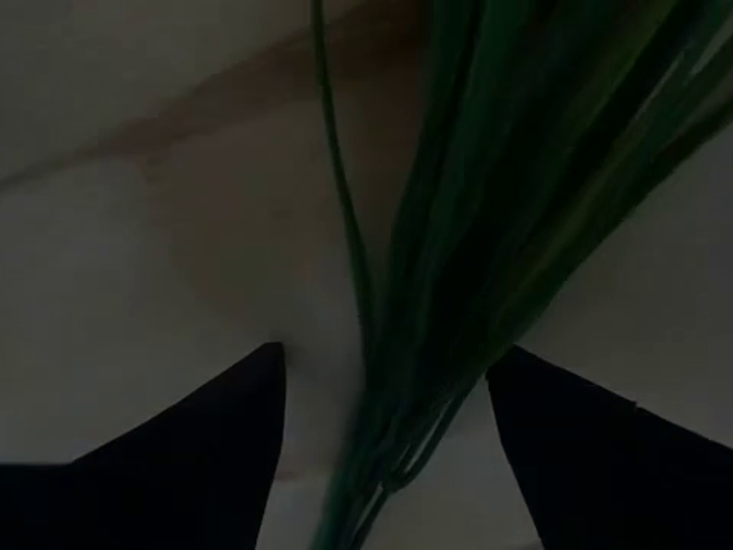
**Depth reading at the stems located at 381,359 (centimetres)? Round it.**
10

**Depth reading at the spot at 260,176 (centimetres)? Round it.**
9

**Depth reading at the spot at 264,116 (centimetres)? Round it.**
9

